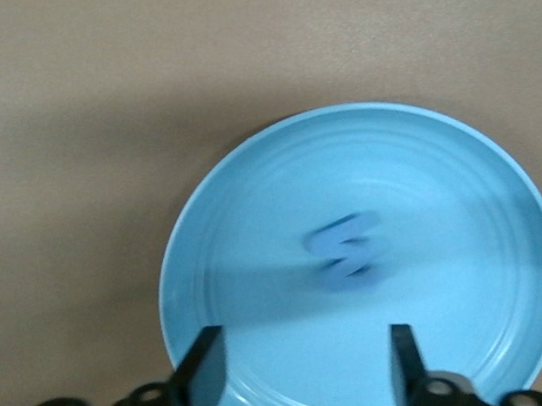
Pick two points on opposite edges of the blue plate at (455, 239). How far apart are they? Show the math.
Real size ≈ 19.2 cm
Edge pixels: (172, 358), (539, 193)
Size in the image = √((539 − 172)² + (358 − 193)²) = 402 px
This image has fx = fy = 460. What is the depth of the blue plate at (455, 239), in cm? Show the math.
Distance from the camera = focal length × real size / size in the image = 460 × 19.2 / 402 = 22.0 cm
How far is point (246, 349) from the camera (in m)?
0.241
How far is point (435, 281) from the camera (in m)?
0.241
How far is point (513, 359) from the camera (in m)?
0.239
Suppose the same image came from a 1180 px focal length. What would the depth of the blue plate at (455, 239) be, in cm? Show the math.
Distance from the camera = focal length × real size / size in the image = 1180 × 19.2 / 402 = 56.4 cm
